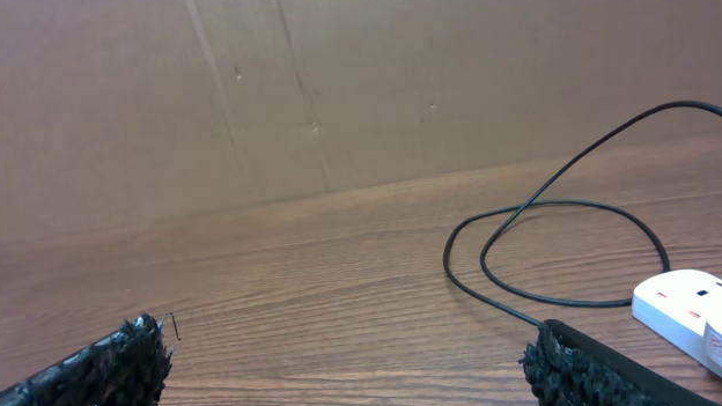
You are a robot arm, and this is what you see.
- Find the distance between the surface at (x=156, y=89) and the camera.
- The depth is 623 mm.
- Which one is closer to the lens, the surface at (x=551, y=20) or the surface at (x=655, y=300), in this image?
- Should be the surface at (x=655, y=300).
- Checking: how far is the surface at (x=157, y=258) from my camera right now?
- Roughly 584 mm from the viewpoint.
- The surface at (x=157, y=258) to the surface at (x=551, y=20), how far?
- 677 mm or so.
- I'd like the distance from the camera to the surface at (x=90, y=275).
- It's roughly 580 mm from the lens.
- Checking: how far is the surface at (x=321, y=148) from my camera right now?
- It's 632 mm away.
